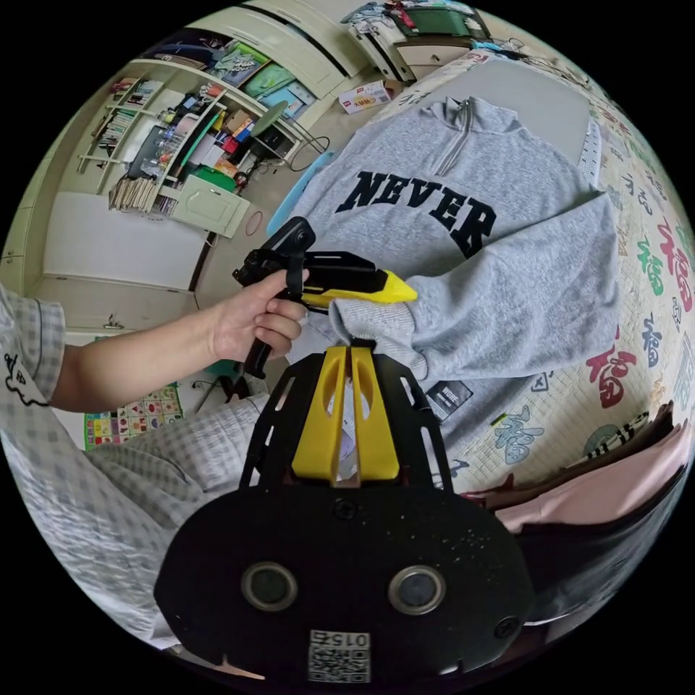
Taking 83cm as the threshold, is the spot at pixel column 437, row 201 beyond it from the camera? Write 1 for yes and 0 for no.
0
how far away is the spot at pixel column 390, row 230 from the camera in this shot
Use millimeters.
398mm.
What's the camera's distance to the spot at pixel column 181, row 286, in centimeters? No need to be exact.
249cm.
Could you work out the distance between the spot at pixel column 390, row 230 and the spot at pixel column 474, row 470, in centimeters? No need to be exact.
54cm.
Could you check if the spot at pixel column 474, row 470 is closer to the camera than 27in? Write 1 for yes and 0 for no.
1
